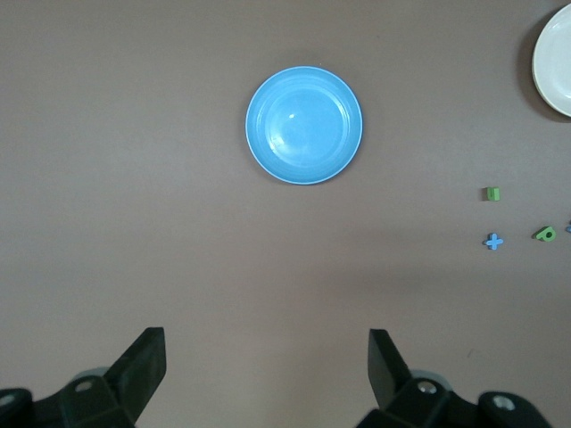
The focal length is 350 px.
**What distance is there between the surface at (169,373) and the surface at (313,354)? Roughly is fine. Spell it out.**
Twenty-eight centimetres.

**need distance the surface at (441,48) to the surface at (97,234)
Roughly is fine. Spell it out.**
Seventy-one centimetres.

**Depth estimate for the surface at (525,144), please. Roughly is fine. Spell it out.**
Sixty-one centimetres.

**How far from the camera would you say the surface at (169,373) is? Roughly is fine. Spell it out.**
Sixty-six centimetres.

